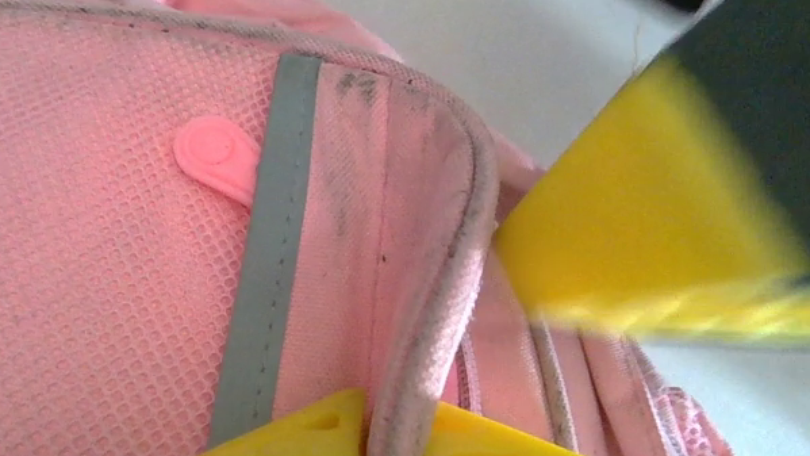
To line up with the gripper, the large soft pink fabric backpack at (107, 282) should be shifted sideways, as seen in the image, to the right.
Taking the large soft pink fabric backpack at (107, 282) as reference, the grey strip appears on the right side in the photo.
